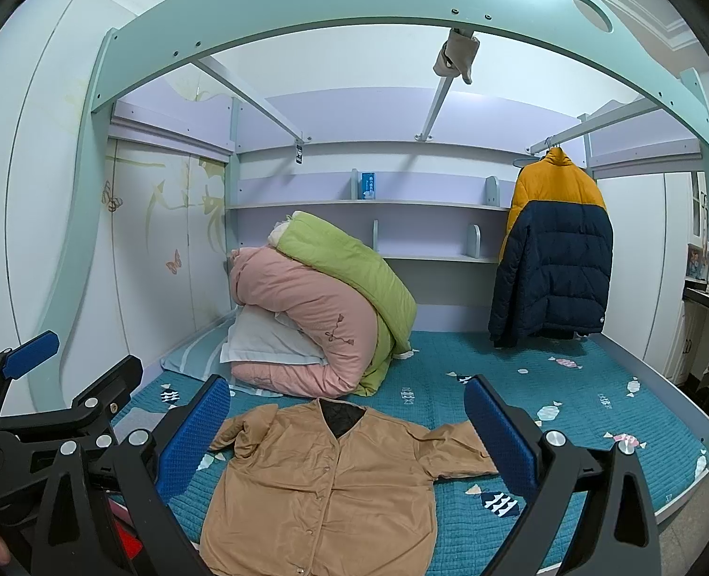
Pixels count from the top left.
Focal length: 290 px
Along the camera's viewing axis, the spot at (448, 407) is 831 mm out.
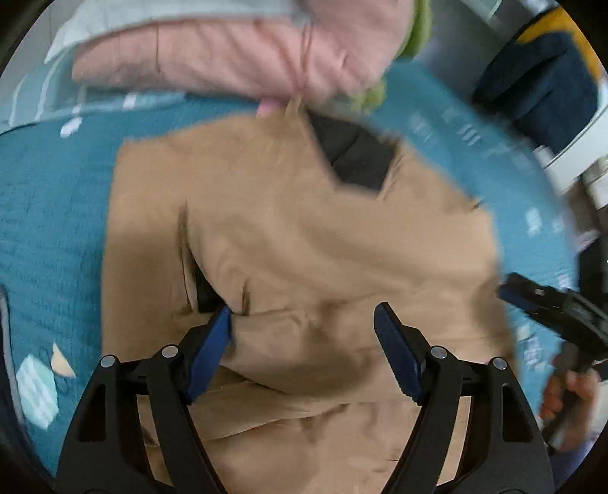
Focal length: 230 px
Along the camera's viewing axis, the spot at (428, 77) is 613 mm out.
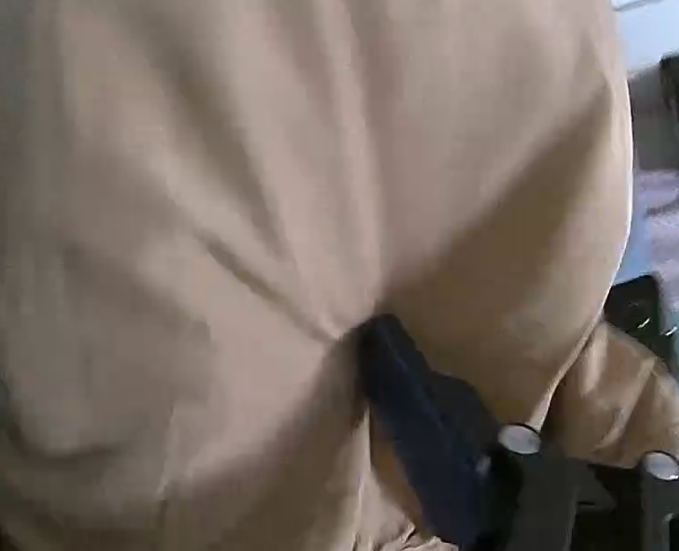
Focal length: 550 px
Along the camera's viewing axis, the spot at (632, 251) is 1112 mm out.
